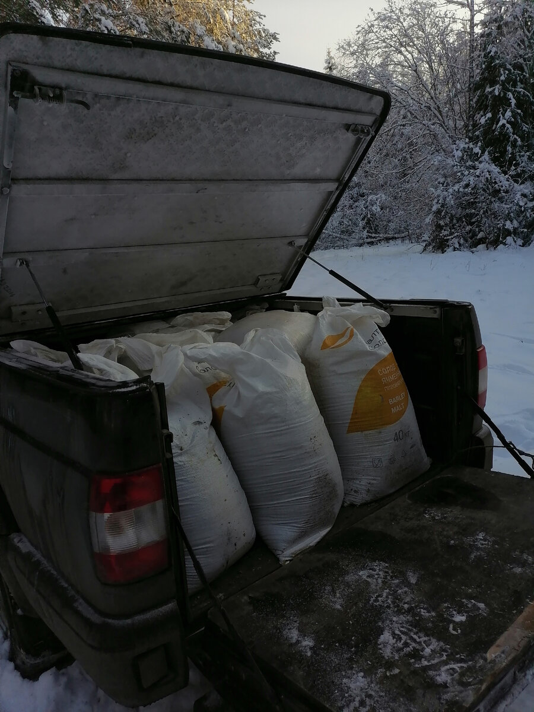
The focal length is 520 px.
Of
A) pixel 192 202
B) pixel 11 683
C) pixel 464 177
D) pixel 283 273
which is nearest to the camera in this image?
pixel 11 683

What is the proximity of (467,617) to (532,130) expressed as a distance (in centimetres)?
1222

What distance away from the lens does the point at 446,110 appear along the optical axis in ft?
43.6

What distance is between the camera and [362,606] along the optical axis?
1.52m

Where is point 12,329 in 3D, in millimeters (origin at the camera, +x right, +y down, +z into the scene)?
(-1219, -129, 2500)

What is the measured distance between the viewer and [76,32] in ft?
5.12

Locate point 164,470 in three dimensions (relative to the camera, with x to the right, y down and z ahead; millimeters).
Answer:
(-251, 282, 1282)

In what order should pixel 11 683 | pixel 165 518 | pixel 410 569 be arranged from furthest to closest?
pixel 11 683, pixel 410 569, pixel 165 518

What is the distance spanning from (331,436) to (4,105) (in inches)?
66.5

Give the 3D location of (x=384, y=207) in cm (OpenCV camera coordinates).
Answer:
(347, -438, 1545)

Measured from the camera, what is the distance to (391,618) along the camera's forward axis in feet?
4.79

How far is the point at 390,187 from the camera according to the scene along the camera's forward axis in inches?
574

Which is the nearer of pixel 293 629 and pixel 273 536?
pixel 293 629

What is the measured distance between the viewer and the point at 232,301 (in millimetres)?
3287

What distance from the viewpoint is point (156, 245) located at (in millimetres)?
2590

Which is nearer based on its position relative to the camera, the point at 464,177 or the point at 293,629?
the point at 293,629

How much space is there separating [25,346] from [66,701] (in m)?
1.37

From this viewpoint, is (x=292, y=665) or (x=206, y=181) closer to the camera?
(x=292, y=665)

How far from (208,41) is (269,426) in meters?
12.3

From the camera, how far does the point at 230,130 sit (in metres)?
2.20

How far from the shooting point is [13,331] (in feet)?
8.25

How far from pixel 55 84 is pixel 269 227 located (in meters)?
1.44

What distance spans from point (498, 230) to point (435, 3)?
594 centimetres
